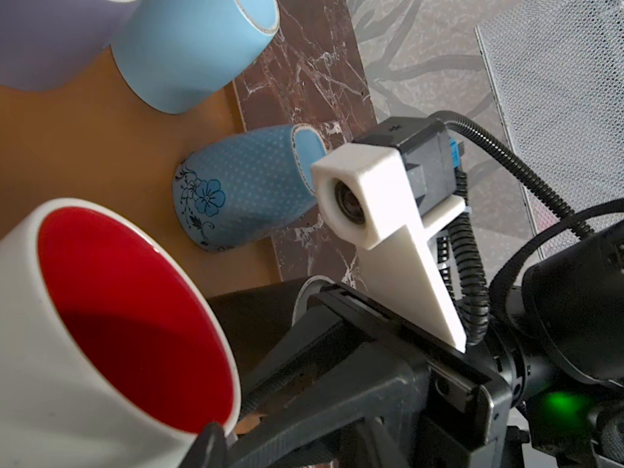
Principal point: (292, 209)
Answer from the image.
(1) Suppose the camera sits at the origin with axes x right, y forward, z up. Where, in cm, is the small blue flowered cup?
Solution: (-3.3, 27.9, 1.4)
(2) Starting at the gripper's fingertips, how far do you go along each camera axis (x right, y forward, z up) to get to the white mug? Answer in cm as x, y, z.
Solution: (-6.1, -0.2, 0.6)
